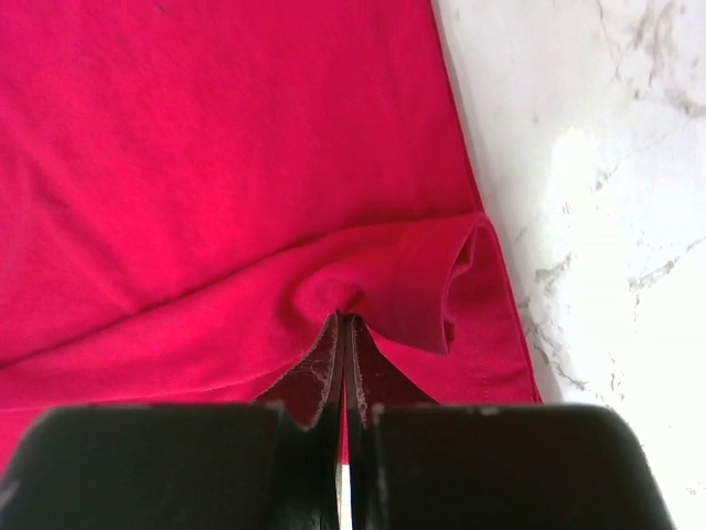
Question: Please determine whether the spot at pixel x=128, y=274 is closer to the camera than the spot at pixel x=519, y=301. Answer yes or no.
Answer: no

Question: Checking: how far is the spot at pixel x=596, y=373 from my camera right now? [cm] A rough figure will do.
Answer: 15

Question: Tell me the distance from the viewpoint to the spot at pixel x=664, y=351. [cm] A rough figure will do.
Answer: 14

Question: Compute the norm of the vector from the spot at pixel x=128, y=274 to the spot at pixel x=470, y=234. [cm] A rough figure will do.
Answer: 16

Question: Which of these two is further from the camera: the spot at pixel x=470, y=234, the spot at pixel x=18, y=216?
Answer: spot at pixel x=18, y=216

Question: the depth at the spot at pixel x=223, y=301? [cm] A rough figure will do.
Answer: 20

